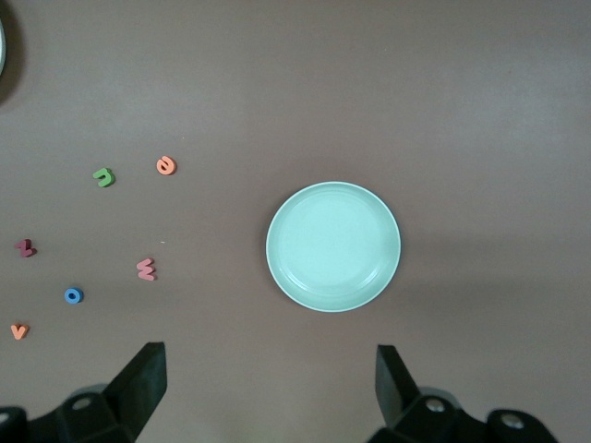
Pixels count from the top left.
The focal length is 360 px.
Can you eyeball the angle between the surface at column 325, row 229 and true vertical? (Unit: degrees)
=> 89 degrees
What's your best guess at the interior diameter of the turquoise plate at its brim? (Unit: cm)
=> 18.7 centimetres
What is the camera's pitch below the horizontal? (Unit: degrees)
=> 80 degrees
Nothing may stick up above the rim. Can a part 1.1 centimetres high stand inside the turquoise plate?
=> yes
